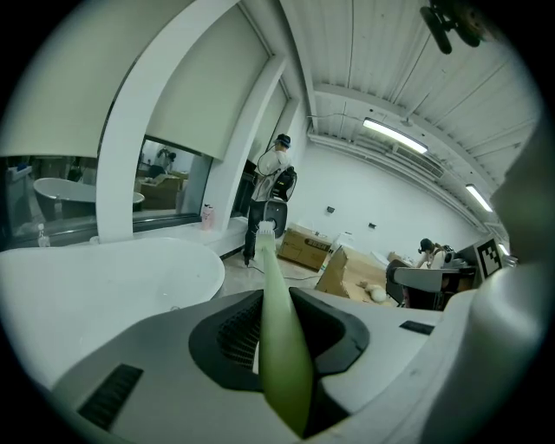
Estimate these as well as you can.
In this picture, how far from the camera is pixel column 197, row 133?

0.79 meters

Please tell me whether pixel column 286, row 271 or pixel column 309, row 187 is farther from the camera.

Pixel column 309, row 187

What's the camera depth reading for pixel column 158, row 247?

0.64 meters

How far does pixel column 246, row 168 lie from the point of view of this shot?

1.73 meters

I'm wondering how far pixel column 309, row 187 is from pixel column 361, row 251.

2.09 meters

